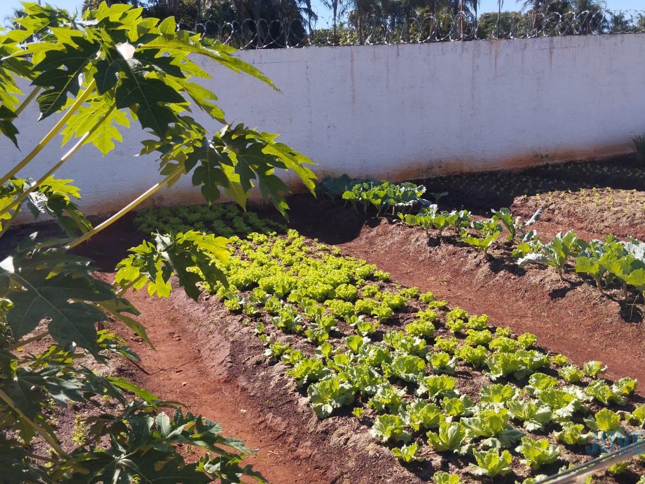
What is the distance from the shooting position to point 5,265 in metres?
1.48

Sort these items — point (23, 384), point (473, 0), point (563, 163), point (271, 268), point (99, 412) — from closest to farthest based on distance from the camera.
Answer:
point (23, 384)
point (99, 412)
point (271, 268)
point (563, 163)
point (473, 0)

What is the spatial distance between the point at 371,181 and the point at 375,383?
556cm

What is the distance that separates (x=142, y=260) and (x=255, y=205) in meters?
7.39

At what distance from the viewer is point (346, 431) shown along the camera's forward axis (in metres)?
3.87

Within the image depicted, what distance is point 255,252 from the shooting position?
735 cm

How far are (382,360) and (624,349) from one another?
212cm

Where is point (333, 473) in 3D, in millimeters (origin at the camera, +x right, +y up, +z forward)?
(67, -1382, 3646)

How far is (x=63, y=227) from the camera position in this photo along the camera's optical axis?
2262mm

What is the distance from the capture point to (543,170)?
11.2 m

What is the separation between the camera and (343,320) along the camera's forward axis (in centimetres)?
552

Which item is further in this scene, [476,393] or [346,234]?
[346,234]

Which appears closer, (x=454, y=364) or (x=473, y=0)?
(x=454, y=364)

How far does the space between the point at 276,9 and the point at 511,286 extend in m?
19.3

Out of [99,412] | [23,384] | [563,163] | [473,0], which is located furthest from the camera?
[473,0]

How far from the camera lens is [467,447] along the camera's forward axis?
11.4 feet

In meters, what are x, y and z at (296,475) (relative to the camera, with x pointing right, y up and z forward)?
(-0.16, -1.43, 3.75)

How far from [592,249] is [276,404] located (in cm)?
348

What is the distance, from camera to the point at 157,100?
1.51m

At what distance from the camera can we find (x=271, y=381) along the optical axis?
459 centimetres

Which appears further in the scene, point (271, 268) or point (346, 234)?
point (346, 234)

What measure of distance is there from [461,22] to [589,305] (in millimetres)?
6869

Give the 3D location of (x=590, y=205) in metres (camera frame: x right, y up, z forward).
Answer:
(3.79, 0.52, 8.51)
